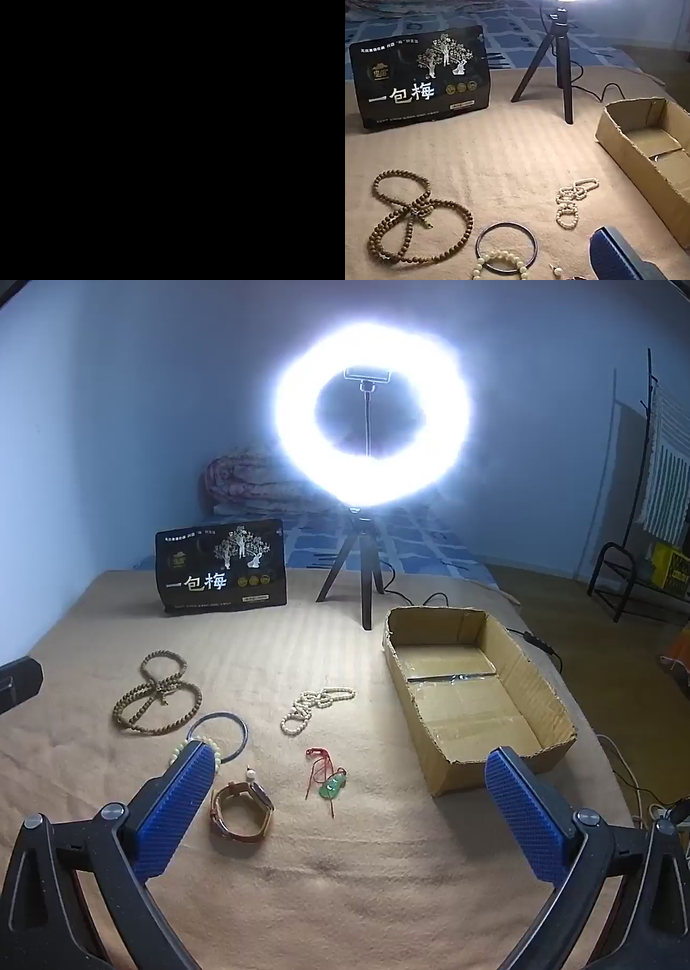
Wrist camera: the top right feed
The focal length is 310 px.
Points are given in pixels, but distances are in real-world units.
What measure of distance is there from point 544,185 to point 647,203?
6.15 inches

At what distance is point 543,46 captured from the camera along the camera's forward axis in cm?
57.0

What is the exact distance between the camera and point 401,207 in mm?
380

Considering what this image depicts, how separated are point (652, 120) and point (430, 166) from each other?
0.42m

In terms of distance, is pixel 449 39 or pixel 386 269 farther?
pixel 449 39

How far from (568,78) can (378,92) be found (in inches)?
13.19

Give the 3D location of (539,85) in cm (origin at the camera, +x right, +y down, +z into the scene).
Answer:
(4.9, -11.8, 68.7)

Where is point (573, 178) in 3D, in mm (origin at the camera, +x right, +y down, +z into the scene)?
(83, 56, 457)

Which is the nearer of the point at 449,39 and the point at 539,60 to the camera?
the point at 449,39

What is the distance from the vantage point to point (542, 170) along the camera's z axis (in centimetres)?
46.5

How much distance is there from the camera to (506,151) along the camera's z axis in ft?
1.62

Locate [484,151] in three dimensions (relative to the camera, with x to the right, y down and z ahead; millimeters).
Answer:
(-52, 17, 488)

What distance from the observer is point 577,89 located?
688mm

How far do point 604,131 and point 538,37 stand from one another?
0.59 metres

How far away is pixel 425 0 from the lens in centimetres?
112.4

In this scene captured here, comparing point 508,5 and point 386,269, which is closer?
point 386,269

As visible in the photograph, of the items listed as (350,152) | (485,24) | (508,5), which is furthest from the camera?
(508,5)

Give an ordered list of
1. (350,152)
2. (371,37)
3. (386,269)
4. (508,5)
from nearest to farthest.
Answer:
(386,269), (350,152), (371,37), (508,5)

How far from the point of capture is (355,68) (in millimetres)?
448

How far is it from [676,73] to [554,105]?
1528 mm

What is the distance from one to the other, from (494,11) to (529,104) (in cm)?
77.4

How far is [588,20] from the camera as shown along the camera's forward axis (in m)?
1.92

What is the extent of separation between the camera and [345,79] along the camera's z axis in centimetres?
67.7
